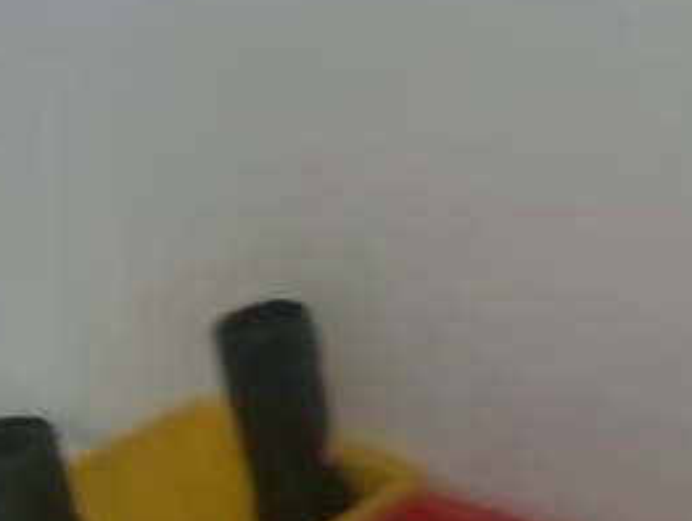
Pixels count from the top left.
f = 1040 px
Please tell me whether point column 204, row 152 or point column 577, row 400 is farther from the camera. Answer in a sentence. Ranking point column 204, row 152 and point column 577, row 400 by depth, the farther comes out as point column 204, row 152.
Please tell me whether point column 569, row 398 or point column 281, row 281 is farther from the camera. Answer in a sentence. Ranking point column 569, row 398 and point column 281, row 281 by depth, the farther comes out as point column 281, row 281.
Please tell me whether point column 188, row 241 or point column 360, row 220 is farther from the camera. Answer in a sentence. Ranking point column 188, row 241 and point column 360, row 220 by depth, the farther comes out as point column 188, row 241.
From this vantage point, how far off is point column 458, row 112? (in cm) Roughly is fine. Answer in a sentence. Point column 458, row 112 has a depth from the camera of 45cm.
Can you measure point column 577, row 400 to point column 458, row 112? (in cm) Roughly is fine. Answer in a sentence. The real-world distance between point column 577, row 400 and point column 458, row 112 is approximately 13cm.
What's the length of the vector from point column 360, row 220 to point column 281, row 281? (in cm) Roughly is fine. Answer in a sentence. The distance of point column 360, row 220 from point column 281, row 281 is about 7cm.
